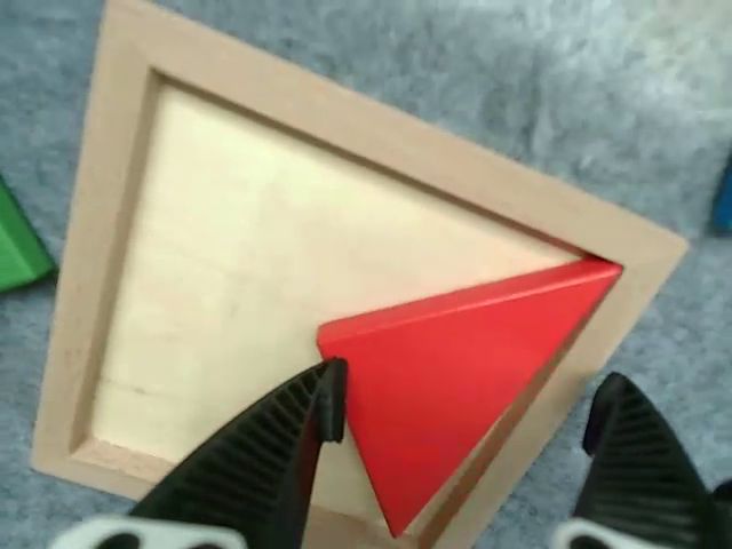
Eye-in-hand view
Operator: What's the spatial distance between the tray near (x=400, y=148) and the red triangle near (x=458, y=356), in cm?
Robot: 4.9 centimeters
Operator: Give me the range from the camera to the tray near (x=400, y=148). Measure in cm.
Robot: 10.0 centimeters
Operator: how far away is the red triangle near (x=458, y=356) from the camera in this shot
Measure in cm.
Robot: 11.9 centimeters
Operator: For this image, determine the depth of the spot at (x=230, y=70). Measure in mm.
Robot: 92 millimeters
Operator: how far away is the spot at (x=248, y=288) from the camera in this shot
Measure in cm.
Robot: 11.8 centimeters
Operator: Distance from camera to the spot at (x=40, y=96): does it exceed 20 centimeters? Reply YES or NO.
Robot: NO
